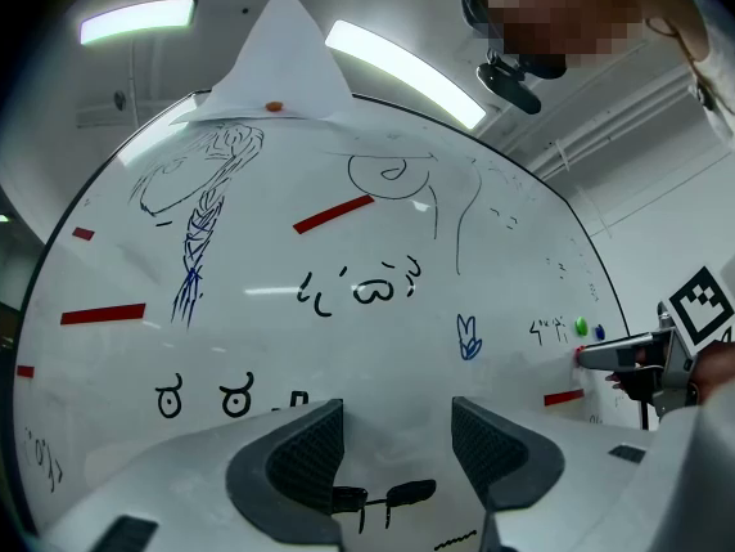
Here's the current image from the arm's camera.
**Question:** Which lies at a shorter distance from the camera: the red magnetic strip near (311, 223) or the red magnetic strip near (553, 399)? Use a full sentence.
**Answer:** The nearer to the camera, of the red magnetic strip near (311, 223) and the red magnetic strip near (553, 399), is the red magnetic strip near (311, 223).

